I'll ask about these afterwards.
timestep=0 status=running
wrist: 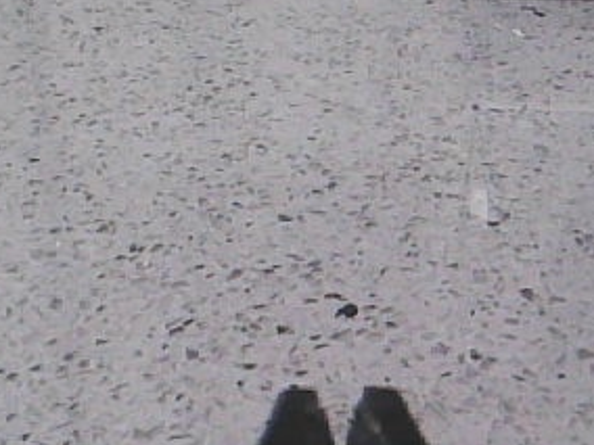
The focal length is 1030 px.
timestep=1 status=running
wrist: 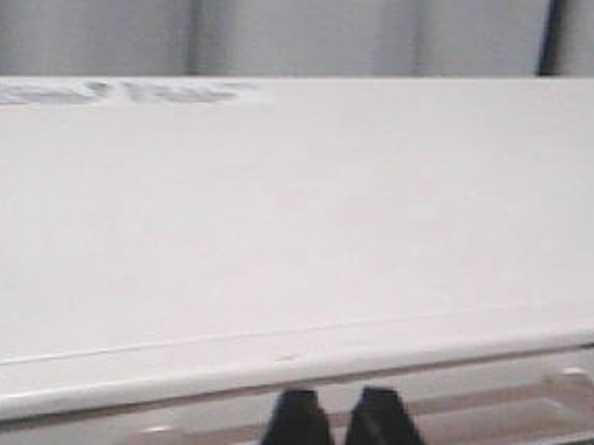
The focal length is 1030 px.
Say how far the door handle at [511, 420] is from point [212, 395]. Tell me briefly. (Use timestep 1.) I get 77 mm.
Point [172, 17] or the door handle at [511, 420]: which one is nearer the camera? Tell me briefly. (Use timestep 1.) It's the door handle at [511, 420].
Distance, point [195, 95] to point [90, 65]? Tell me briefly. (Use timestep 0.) They're about 32 mm apart.
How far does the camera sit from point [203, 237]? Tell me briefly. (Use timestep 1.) Approximately 308 mm.
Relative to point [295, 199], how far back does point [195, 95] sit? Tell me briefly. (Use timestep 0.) Looks like 36 mm.
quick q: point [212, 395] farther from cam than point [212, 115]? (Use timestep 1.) No.
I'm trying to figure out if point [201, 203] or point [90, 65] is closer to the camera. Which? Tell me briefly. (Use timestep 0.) I'd say point [201, 203].
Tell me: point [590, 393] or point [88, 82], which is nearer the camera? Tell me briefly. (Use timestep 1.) It looks like point [590, 393] is nearer.
